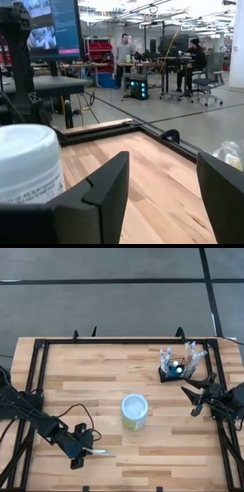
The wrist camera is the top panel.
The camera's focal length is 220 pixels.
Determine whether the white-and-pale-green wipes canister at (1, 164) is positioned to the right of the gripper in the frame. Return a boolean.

false

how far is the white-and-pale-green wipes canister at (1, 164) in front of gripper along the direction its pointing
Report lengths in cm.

7.4

